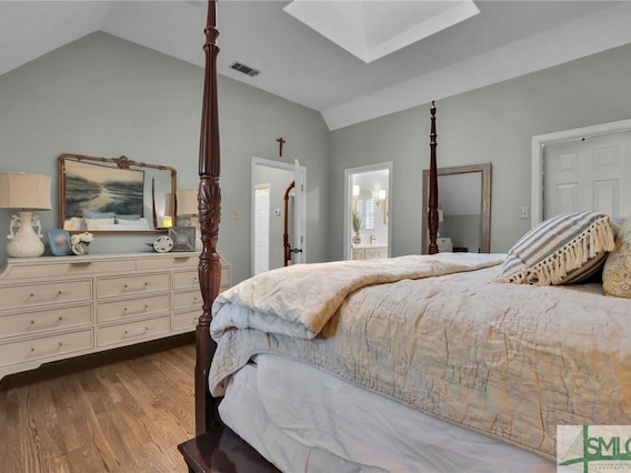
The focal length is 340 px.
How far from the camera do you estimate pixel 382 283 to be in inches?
42.1

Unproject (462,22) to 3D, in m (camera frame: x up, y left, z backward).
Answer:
(1.79, -1.23, -2.84)

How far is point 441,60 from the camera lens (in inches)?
136

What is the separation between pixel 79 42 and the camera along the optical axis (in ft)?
9.70

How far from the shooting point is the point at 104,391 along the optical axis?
2.36 m

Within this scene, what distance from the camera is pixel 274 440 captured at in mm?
1104

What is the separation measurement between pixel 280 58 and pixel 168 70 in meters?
1.16

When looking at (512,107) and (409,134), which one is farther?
(409,134)

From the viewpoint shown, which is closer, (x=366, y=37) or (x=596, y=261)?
(x=596, y=261)

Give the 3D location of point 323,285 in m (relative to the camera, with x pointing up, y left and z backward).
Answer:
(-0.15, -0.02, -1.00)

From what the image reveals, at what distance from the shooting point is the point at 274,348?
44.1 inches

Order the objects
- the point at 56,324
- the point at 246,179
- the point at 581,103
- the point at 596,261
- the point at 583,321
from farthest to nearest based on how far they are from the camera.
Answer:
the point at 246,179 → the point at 581,103 → the point at 56,324 → the point at 596,261 → the point at 583,321

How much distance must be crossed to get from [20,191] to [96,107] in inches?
42.0

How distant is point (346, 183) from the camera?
191 inches

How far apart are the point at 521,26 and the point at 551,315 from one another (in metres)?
3.20

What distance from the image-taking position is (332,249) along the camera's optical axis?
16.5 ft

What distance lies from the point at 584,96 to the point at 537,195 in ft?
2.97

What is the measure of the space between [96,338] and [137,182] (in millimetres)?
1446

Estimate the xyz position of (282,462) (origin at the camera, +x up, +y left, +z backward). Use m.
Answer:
(-0.71, 0.10, -1.07)

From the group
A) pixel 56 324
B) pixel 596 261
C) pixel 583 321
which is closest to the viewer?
pixel 583 321

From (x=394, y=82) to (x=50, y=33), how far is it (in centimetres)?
325

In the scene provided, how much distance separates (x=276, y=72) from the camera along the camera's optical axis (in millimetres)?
3775

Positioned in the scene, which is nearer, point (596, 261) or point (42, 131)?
point (596, 261)
